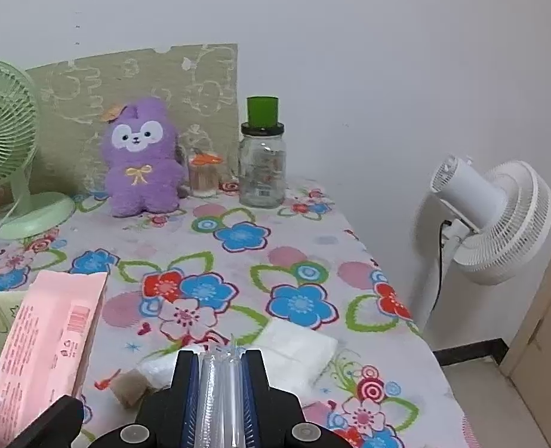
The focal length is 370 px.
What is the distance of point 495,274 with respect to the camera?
667mm

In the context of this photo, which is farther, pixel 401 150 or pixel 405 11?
pixel 401 150

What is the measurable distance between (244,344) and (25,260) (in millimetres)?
383

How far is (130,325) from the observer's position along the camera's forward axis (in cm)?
36.9

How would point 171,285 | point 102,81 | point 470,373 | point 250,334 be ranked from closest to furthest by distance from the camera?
point 250,334, point 171,285, point 102,81, point 470,373

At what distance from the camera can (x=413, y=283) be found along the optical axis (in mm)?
1002

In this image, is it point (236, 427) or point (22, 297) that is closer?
point (236, 427)

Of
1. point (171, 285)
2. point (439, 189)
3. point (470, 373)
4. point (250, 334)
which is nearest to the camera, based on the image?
point (250, 334)

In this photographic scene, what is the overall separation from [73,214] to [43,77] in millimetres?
300

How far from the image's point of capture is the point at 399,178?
84.7 cm

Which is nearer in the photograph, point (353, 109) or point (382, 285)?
point (382, 285)

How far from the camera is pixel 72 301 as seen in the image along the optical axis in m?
0.147

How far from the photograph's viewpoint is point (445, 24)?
2.285ft

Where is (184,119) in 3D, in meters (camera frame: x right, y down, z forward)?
(-0.176, -0.214, 0.703)

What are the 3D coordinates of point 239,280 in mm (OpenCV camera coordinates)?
(-45, 71, 457)

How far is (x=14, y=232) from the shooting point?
0.538 metres

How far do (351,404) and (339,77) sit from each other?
24.93 inches

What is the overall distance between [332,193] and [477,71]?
495mm

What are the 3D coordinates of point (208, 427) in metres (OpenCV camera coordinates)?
(-0.018, 0.059, 0.094)

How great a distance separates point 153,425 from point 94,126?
0.725 meters

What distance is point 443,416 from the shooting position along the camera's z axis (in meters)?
0.280

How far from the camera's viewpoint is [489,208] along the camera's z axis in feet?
2.255

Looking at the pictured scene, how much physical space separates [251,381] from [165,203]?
55.9 centimetres
